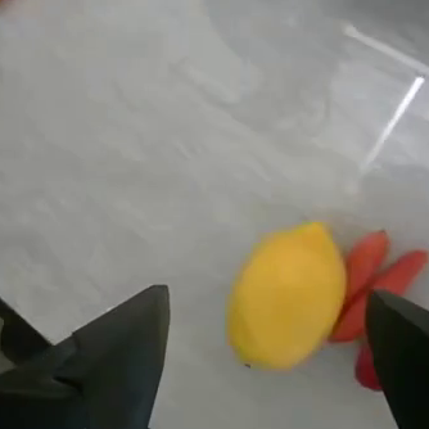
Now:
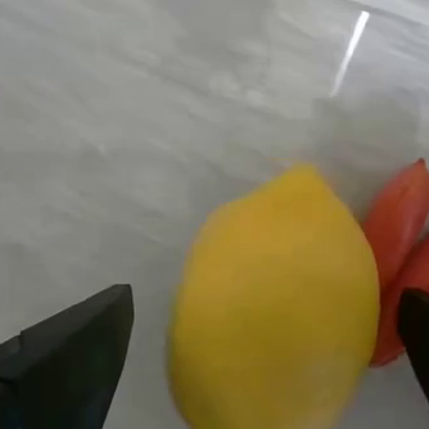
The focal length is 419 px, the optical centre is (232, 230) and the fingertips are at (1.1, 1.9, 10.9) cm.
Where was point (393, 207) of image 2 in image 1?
[361, 254]
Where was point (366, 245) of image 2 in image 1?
[343, 273]
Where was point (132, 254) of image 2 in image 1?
[207, 253]
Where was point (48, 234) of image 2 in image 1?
[154, 230]
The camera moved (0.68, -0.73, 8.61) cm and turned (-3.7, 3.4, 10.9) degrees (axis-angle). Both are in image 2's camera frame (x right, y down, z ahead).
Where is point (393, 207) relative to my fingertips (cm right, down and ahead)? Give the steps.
Same point in image 1: (361, 254)
Lens distortion: small
With the camera's turn undone = (361, 254) rotated by (3.7, -3.4, -10.9) degrees = (334, 205)
Disparity in x = 334 - 393 = -59 px
Pixels from centre = 334 - 232 = 102 px
Depth = (focal length * move right - pixels from centre * move ahead) / disparity = (419 * 0.68 - 102 * 8.61) / (-59) = (284.92 - 878.22) / (-59) = -593.3 / (-59) = 10.1 cm
Right of the camera = (x - centre x) * depth / focal length = (393 - 232) * 10.1 / 419 = 3.9 cm
Down from the camera = (y - centre y) * depth / focal length = (207 - 230) * 10.1 / 419 = -0.6 cm
Offset = (right, down, depth) - fingertips = (3.9, -0.6, 10.1) - (1.1, 1.9, 10.9) = (2.8, -2.5, -0.8) cm
Between the fingers? no
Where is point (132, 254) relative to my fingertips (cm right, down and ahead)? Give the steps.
Same point in image 1: (207, 253)
Lens distortion: small
With the camera's turn undone = (207, 253) rotated by (3.7, -3.4, -10.9) degrees = (184, 233)
Disparity in x = 184 - 132 = 52 px
Pixels from centre = 184 - 232 = -48 px
Depth = (focal length * move right - pixels from centre * move ahead) / disparity = (419 * 0.68 - (-48) * 8.61) / 52 = (284.92 - (-413.28)) / 52 = 698.2 / 52 = 13.4 cm
Right of the camera = (x - centre x) * depth / focal length = (132 - 232) * 13.4 / 419 = -3.2 cm
Down from the camera = (y - centre y) * depth / focal length = (254 - 230) * 13.4 / 419 = 0.8 cm
Offset = (right, down, depth) - fingertips = (-3.2, 0.8, 13.4) - (1.1, 1.9, 10.9) = (-4.3, -1.1, 2.5) cm
Between the fingers? no
